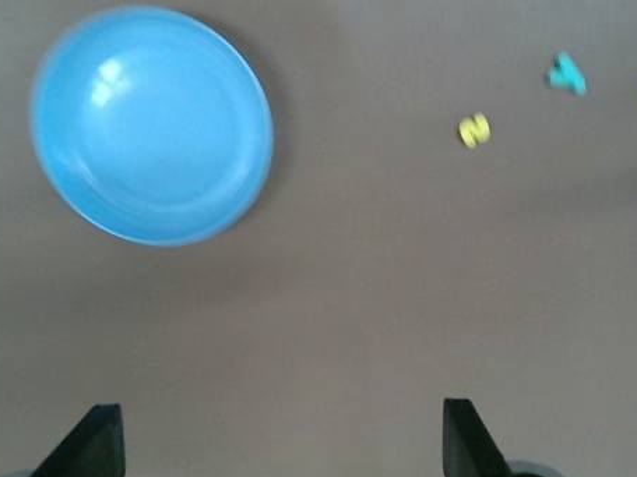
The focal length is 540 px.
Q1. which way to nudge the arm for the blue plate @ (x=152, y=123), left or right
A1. left

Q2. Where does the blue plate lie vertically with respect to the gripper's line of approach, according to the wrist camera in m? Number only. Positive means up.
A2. 0.108

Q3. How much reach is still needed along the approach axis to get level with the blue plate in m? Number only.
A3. 0.315

